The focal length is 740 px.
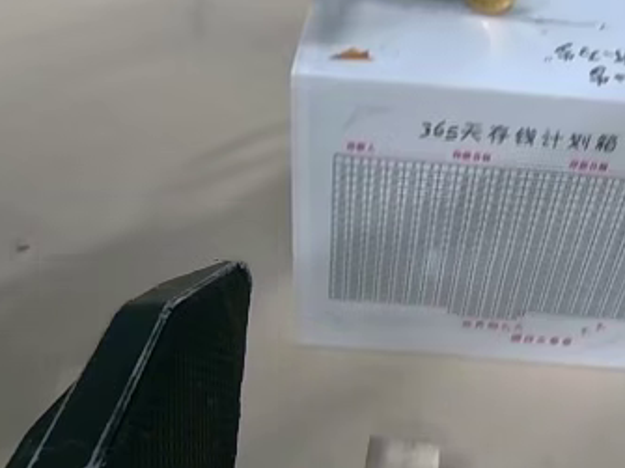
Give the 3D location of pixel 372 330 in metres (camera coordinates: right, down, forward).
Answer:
(0.028, 0.044, 0.336)

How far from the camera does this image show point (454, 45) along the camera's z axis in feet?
0.92

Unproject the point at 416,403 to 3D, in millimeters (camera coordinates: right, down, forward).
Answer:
(47, 76, 328)

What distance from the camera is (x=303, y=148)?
0.28 meters

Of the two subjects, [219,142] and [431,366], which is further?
[219,142]

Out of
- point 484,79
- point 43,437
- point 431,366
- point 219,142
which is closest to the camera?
point 43,437

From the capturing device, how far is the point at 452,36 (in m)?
0.28

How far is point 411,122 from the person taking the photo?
0.27 metres

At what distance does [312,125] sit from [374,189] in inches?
1.41

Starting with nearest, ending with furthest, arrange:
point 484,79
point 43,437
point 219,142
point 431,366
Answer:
1. point 43,437
2. point 484,79
3. point 431,366
4. point 219,142

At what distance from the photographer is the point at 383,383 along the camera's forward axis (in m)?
0.34

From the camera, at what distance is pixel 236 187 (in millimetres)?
423

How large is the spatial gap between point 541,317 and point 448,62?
0.12 meters

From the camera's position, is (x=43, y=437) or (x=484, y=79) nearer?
(x=43, y=437)

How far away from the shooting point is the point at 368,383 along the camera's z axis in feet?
1.10

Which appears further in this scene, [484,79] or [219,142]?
[219,142]

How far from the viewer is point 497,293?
31.3cm

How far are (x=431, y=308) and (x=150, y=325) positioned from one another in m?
0.26

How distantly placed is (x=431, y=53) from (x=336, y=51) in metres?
0.04

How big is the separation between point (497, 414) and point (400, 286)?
0.249ft

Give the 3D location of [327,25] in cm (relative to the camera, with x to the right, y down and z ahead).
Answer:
(0.6, -8.1, 28.5)

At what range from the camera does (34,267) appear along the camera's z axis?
1.215 feet
